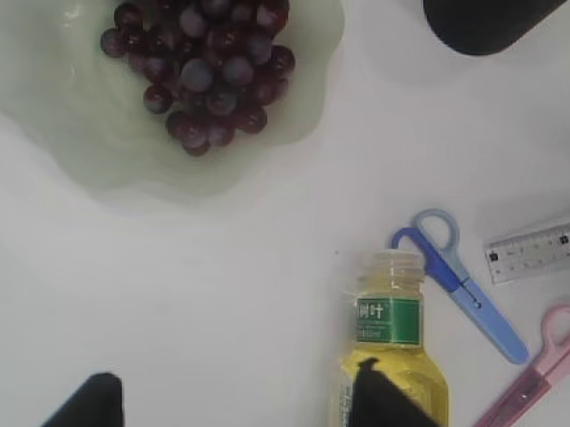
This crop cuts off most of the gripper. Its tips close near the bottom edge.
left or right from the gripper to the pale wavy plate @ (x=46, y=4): left
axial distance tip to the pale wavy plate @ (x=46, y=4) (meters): 0.346
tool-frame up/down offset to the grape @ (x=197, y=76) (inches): up by 1.2
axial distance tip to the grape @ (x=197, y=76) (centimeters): 28.3
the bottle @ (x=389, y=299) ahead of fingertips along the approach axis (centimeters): 25.6
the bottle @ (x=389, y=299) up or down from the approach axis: down
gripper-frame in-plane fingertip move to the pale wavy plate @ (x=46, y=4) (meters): left by 0.120 / up by 0.069
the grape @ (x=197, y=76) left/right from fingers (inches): left by 0.8
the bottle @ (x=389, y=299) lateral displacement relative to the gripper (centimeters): right by 9.6
